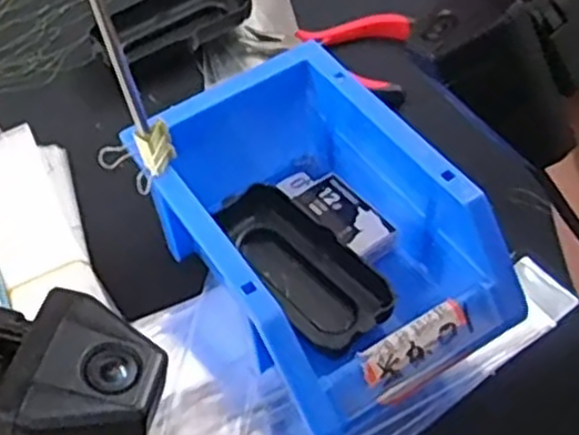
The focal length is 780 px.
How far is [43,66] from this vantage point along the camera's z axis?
557 mm

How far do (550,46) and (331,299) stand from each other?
0.695ft

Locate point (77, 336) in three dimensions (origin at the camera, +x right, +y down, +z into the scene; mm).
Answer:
(-43, 24, 153)

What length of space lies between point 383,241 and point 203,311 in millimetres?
107

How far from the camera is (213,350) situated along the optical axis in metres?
0.422

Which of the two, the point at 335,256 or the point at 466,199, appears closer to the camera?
the point at 466,199

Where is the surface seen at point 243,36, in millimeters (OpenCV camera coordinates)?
(-34, -130, 561)

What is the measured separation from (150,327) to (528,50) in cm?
26.7

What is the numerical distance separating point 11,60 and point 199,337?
0.272 m

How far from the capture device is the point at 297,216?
432 mm

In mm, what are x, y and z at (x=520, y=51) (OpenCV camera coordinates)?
(69, -50, 239)

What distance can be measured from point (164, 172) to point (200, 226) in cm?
3.8

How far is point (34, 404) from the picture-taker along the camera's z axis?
14.0cm

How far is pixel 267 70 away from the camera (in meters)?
0.441

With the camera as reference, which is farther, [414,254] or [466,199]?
[414,254]

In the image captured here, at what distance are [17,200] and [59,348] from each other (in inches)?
13.35

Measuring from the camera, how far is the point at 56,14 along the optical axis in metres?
0.586

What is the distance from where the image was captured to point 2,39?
570 millimetres

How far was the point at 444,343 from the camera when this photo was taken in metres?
0.371

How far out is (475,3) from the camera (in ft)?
0.776

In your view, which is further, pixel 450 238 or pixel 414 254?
pixel 414 254
